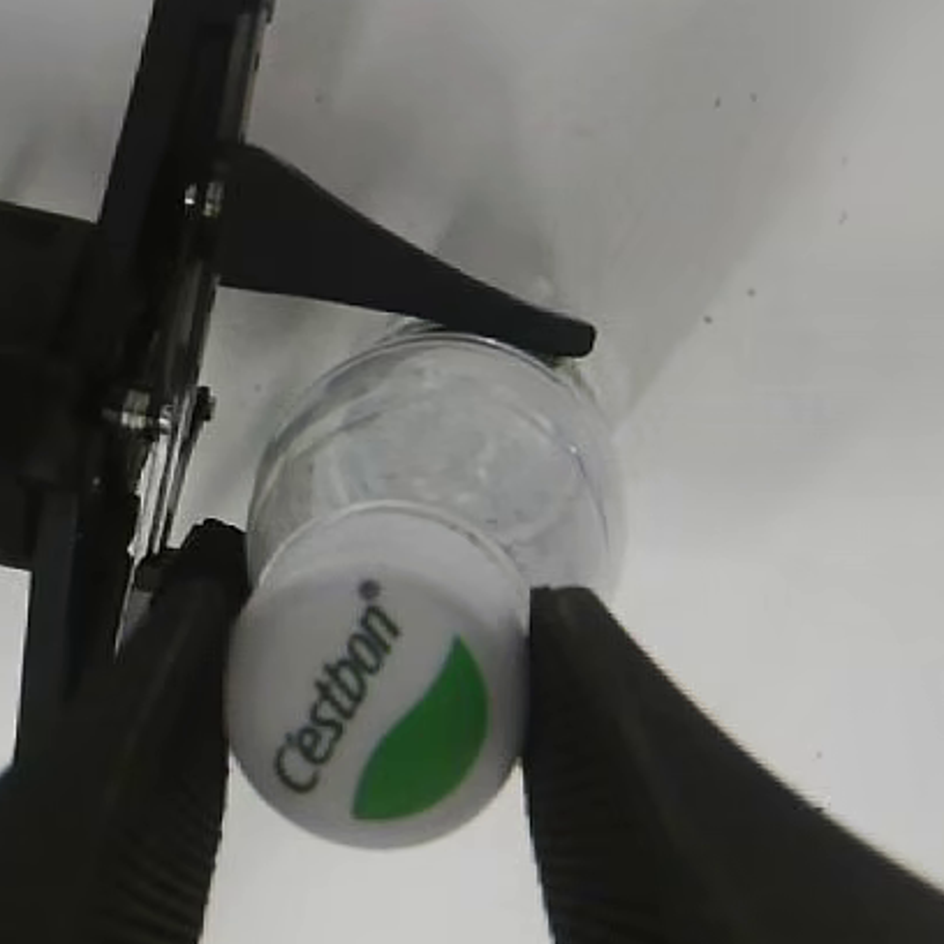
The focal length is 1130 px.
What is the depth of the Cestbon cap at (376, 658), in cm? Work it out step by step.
Real size ≈ 3.4 cm
Edges: (373, 846), (380, 506)
Size in the image = √((380 - 373)² + (846 - 506)²) = 340 px
Distance = focal length × real size / size in the image = 1130 × 3.4 / 340 = 11.3 cm
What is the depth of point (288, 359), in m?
0.285
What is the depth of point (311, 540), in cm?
11.8
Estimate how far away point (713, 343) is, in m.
0.271
